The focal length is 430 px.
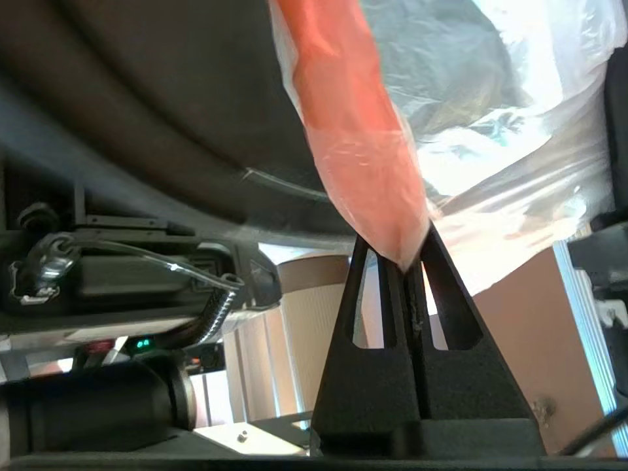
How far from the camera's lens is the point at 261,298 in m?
0.491

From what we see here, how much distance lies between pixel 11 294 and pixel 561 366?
3.459ft

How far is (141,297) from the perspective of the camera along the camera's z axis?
397mm

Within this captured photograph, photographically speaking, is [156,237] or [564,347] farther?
[564,347]

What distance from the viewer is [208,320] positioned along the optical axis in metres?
0.420

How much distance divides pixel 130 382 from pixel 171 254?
16.0 centimetres

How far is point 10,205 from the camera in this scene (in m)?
0.408

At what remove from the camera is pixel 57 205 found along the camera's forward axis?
1.393 feet

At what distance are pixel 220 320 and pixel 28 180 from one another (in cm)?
21.9

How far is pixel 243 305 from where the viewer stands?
44.7 centimetres

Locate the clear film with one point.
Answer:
(492, 123)

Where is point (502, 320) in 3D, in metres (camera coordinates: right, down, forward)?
(0.493, 0.223, 1.064)

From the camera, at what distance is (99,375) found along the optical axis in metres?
0.471

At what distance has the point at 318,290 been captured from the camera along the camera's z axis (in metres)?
1.437

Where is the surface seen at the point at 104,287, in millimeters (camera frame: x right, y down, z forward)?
(-175, 44, 376)

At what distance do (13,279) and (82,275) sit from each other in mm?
45
